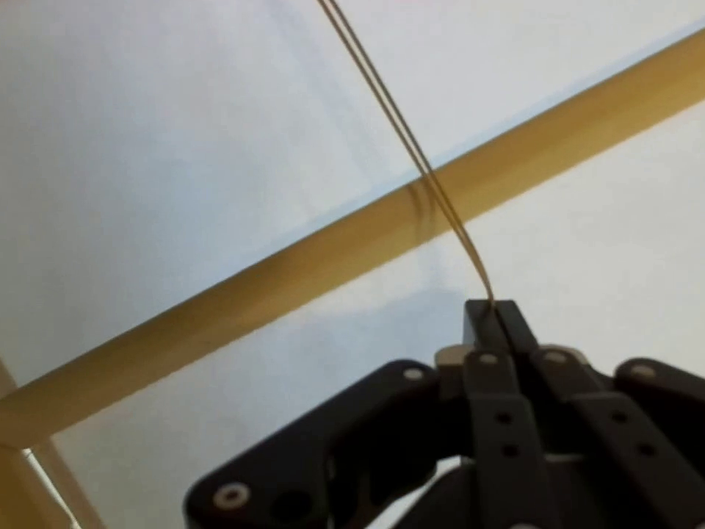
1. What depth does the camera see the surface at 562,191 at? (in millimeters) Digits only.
195
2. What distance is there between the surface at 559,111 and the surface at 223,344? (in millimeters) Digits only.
151
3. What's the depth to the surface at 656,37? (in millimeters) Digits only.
184
